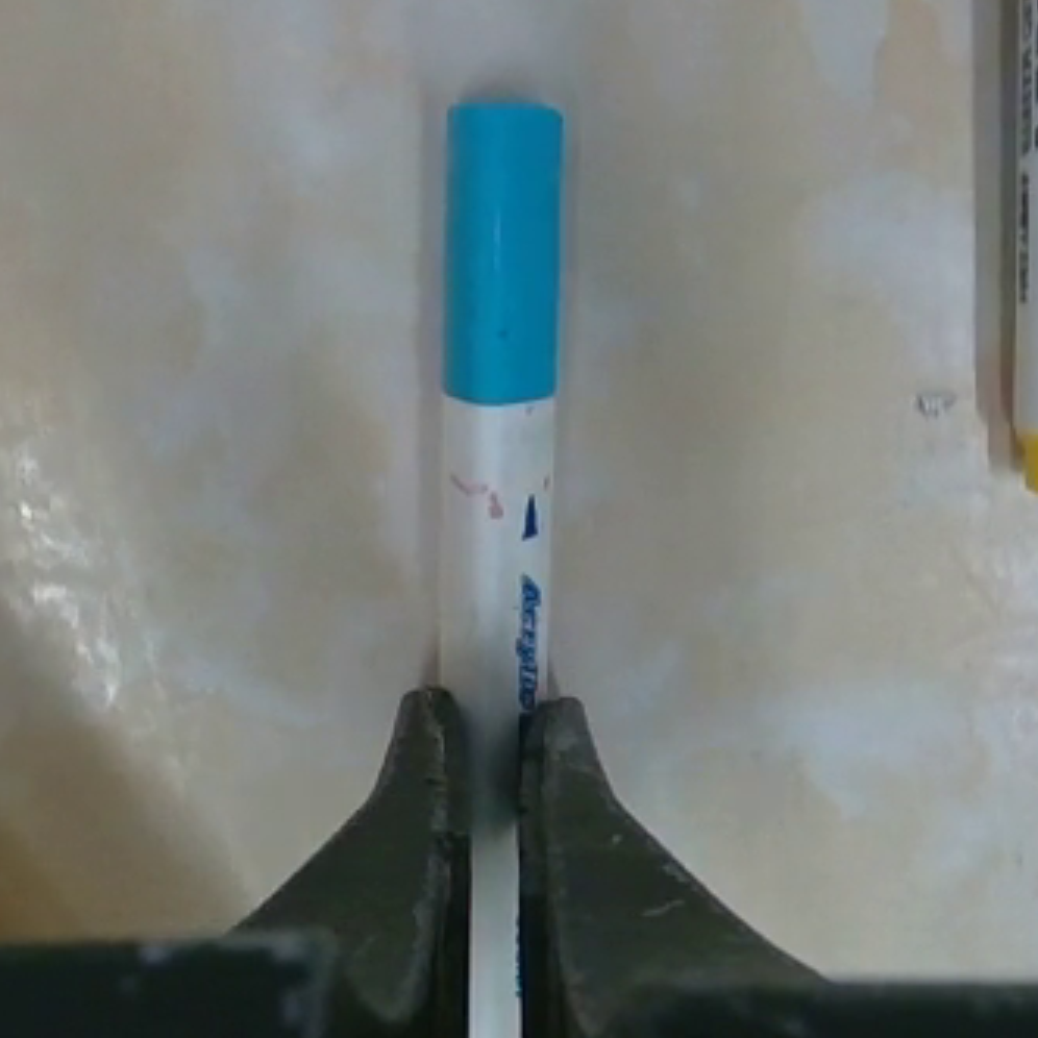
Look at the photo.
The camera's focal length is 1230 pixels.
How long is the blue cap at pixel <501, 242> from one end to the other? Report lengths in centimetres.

3.0 centimetres, roughly.

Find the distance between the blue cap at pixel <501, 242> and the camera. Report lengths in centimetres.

The camera is 12.5 centimetres from the blue cap at pixel <501, 242>.

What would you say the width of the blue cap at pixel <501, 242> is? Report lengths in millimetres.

I'd put it at 11 millimetres.

